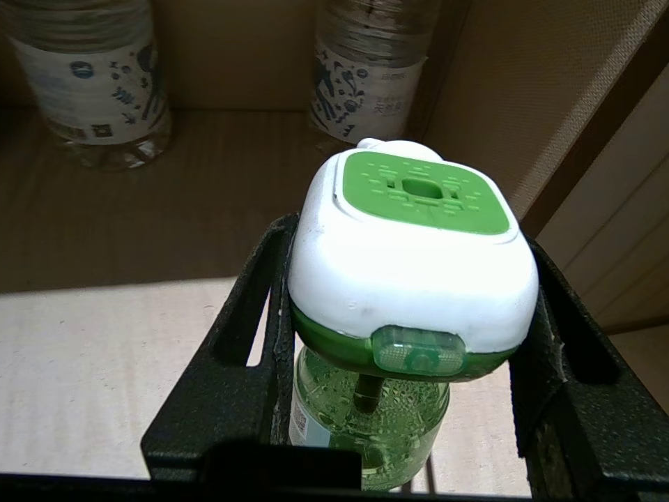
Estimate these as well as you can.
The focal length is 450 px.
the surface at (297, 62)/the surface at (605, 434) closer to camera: The surface at (605, 434)
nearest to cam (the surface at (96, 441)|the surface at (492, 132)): The surface at (96, 441)
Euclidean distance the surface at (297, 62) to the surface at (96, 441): 25.7 centimeters
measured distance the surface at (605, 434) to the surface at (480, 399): 16.8 centimeters
